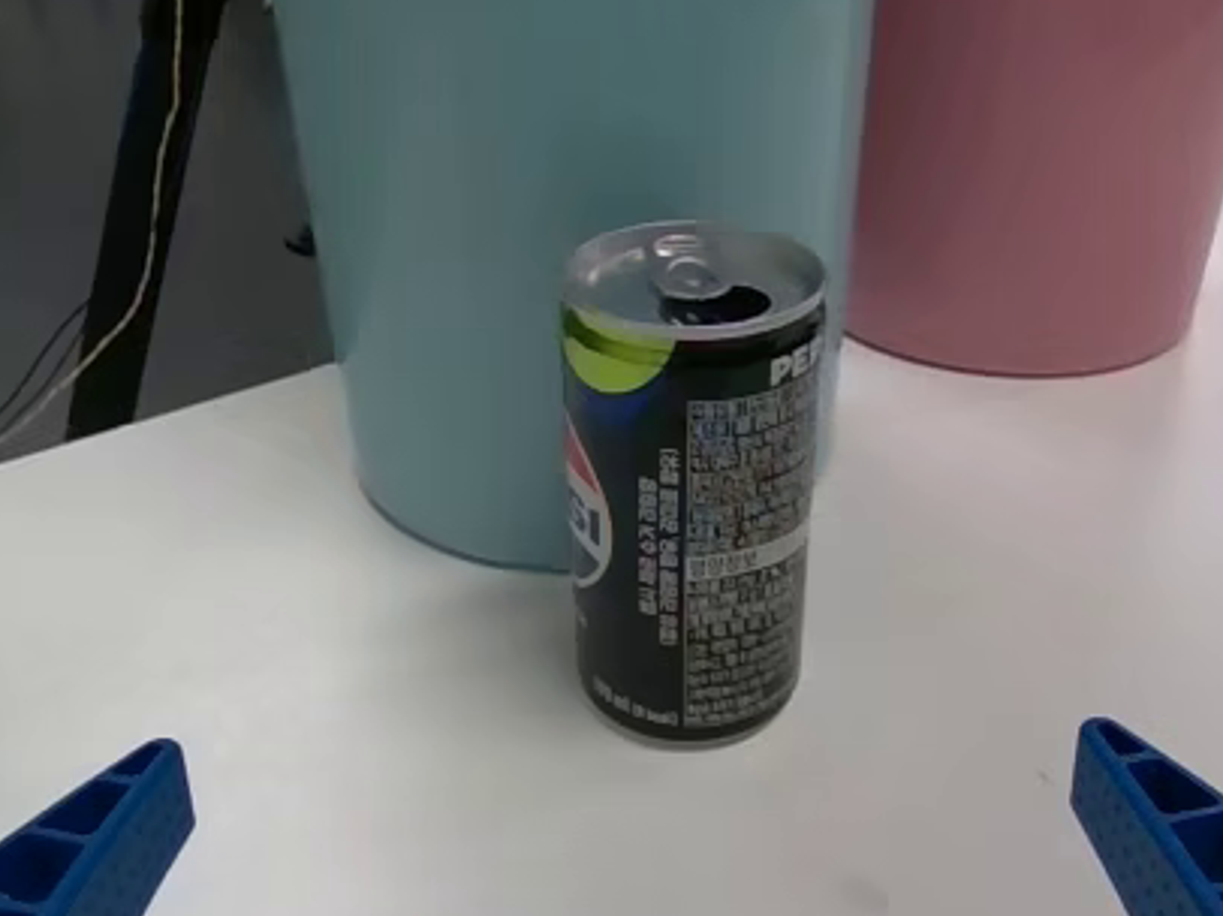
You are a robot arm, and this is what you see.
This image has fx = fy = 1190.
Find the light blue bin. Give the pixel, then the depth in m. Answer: (555,7), 0.24 metres
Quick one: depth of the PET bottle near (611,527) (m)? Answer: not in the image
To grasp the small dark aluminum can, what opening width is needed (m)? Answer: approx. 0.05 metres
